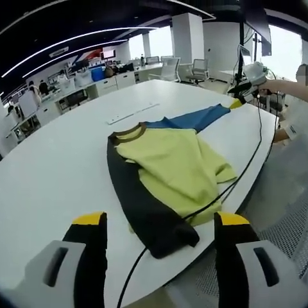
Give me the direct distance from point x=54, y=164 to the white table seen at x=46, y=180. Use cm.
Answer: approximately 8.0 cm
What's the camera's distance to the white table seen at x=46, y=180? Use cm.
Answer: approximately 36.4 cm
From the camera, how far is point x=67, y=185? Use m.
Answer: approximately 0.342 m
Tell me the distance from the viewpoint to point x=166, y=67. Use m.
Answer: approximately 2.116 m
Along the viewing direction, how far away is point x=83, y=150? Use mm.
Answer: approximately 460 mm
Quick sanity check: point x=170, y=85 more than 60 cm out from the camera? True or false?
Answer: true
